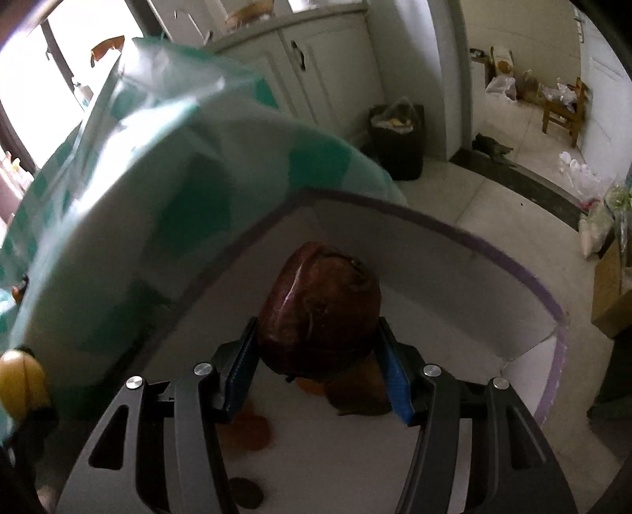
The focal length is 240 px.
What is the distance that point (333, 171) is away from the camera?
0.679 ft

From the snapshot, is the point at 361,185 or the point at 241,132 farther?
the point at 361,185

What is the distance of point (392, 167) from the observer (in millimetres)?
927

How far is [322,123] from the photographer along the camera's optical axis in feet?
2.849

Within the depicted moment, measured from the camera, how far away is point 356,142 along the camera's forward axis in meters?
1.041

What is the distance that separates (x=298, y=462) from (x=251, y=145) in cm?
27.7

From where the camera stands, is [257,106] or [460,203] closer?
[257,106]

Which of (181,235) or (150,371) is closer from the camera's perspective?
(181,235)

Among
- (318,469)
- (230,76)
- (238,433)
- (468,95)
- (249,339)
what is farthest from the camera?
(468,95)

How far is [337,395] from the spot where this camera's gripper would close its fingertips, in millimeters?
90

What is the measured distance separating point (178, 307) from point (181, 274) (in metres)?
0.034

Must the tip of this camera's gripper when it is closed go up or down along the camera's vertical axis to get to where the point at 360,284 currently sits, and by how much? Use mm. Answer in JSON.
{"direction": "up", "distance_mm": 26}

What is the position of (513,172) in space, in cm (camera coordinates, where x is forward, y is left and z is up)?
(80.8, -92.3, 41.8)

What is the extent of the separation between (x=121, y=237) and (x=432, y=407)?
0.158m

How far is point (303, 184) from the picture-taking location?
0.211 m

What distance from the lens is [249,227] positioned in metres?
0.208

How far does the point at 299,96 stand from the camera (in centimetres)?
73.4

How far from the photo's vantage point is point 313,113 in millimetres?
815

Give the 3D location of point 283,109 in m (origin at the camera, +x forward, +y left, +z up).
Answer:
(0.737, 0.124, 0.540)

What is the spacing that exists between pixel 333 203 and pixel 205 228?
0.386 feet

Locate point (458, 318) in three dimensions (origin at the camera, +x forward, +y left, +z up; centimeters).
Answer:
(20.7, -14.0, -5.8)

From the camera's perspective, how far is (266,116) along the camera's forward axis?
0.419ft

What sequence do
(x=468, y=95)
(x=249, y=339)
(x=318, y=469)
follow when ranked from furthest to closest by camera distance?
(x=468, y=95) > (x=318, y=469) > (x=249, y=339)

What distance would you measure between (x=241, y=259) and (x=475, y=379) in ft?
0.844

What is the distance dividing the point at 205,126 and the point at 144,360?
0.699 feet

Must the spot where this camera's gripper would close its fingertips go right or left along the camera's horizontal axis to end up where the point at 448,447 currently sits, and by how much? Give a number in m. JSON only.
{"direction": "right", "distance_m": 0.034}

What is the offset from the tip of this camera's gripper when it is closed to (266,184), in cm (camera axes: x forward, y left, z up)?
(4.6, 4.1, 9.5)
